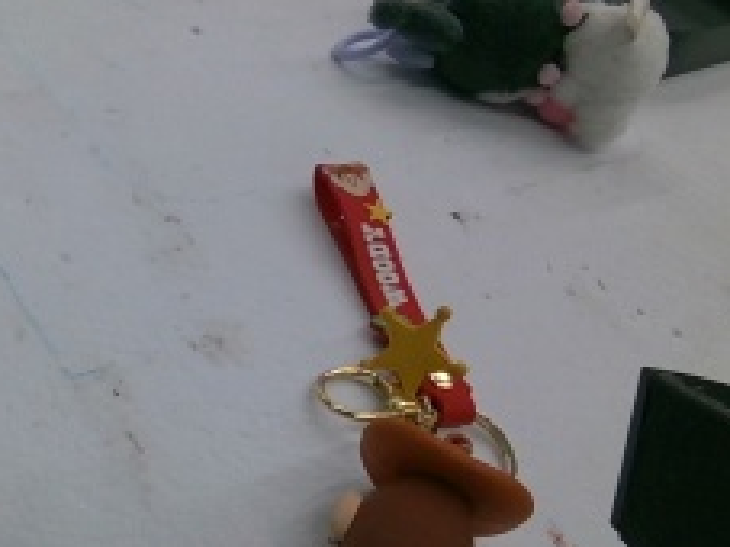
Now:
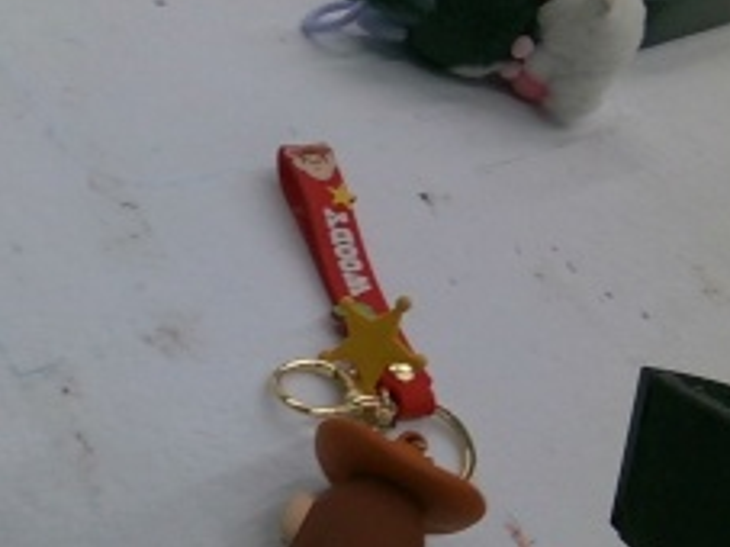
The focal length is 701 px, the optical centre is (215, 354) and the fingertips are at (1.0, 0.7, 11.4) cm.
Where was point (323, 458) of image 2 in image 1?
[368, 460]
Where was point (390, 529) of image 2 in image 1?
[441, 525]
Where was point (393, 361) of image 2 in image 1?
[433, 370]
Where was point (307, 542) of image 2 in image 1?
[358, 537]
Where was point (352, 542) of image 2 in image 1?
[403, 536]
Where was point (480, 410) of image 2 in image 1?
[519, 419]
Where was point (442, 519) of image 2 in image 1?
[490, 518]
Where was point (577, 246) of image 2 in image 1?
[607, 265]
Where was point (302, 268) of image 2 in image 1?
[340, 281]
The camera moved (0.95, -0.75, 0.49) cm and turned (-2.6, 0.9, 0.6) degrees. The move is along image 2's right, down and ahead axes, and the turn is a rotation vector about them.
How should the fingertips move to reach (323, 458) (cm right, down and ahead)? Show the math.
Match in image 1: (368, 460)
Lens distortion: small
Without the rotation = (368, 460) rotated by (2.6, -0.9, -0.6) degrees = (357, 426)
Parallax in x = 357 - 323 = 34 px
Pixels from centre = 357 - 215 = 142 px
Depth = (focal length · move right - pixels from centre · move ahead) / parallax = (701 · 0.95 - 142 · 0.49) / 34 = (665.95 - 69.58) / 34 = 596.37 / 34 = 17.5 cm
Right of the camera = (x - centre x) · depth / focal length = (323 - 215) · 17.5 / 701 = 2.7 cm
Down from the camera = (y - centre y) · depth / focal length = (458 - 354) · 17.5 / 701 = 2.6 cm
From the fingertips = (right, down, depth) - fingertips = (2.7, 2.6, 17.5) - (1.0, 0.7, 11.4) = (1.7, 1.9, 6.1) cm
Between the fingers? no
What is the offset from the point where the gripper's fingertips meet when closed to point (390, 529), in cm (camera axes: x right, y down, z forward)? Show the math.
Match in image 1: (441, 525)
Lens distortion: small
Without the rotation = (441, 525) rotated by (2.6, -0.9, -0.6) degrees = (428, 489)
Parallax in y = 489 - 529 = -40 px
Pixels from centre = 489 - 354 = 135 px
Depth = (focal length · move down - pixels from centre · move ahead) / parallax = (701 · (-0.75) - 135 · 0.49) / (-40) = (-525.75 - 66.15) / (-40) = -591.9 / (-40) = 14.8 cm
Right of the camera = (x - centre x) · depth / focal length = (390 - 215) · 14.8 / 701 = 3.7 cm
Down from the camera = (y - centre y) · depth / focal length = (529 - 354) · 14.8 / 701 = 3.7 cm
From the fingertips = (right, down, depth) - fingertips = (3.7, 3.7, 14.8) - (1.0, 0.7, 11.4) = (2.7, 3.0, 3.4) cm
Between the fingers? no
